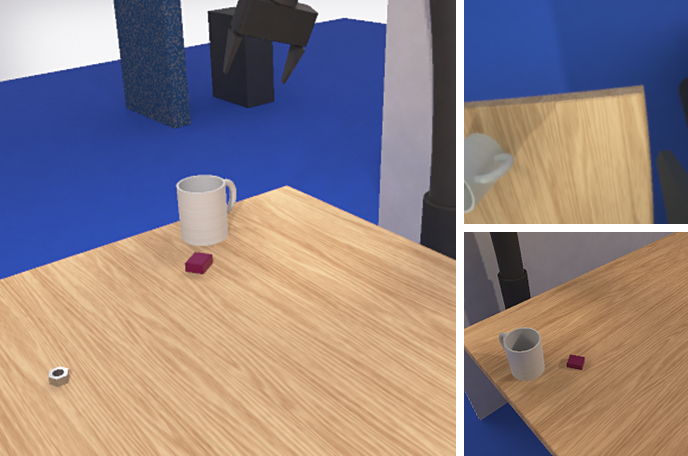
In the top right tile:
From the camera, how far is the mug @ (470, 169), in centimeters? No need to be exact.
About 30 cm from the camera.
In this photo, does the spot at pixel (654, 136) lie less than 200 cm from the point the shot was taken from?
Yes.
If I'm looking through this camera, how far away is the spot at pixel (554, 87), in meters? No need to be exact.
It's roughly 1.08 m from the lens.
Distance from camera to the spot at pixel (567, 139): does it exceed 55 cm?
No.
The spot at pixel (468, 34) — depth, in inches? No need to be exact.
It's 43 in away.
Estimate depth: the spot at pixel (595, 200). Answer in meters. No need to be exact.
I'd say 0.35 m.
